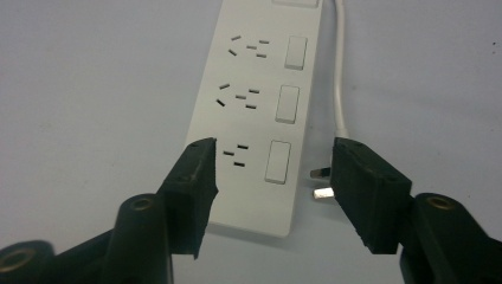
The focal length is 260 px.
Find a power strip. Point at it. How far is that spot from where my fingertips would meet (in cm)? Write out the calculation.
Where the fingertips would meet: at (270, 156), depth ≈ 11.2 cm
Power strip: at (251, 104), depth ≈ 19.3 cm
Ahead = object depth - fingertip depth = 19.3 - 11.2 = 8.1 cm
Right of the fingertips ≈ -0.8 cm
Down from the fingertips ≈ -3.4 cm
Distance = √(ahead² + right² + down²) = √(8.1² + (-0.8)² + (-3.4)²) = 8.8 cm
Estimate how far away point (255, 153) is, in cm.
18.3
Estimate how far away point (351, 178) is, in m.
0.086
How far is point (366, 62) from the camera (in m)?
0.222
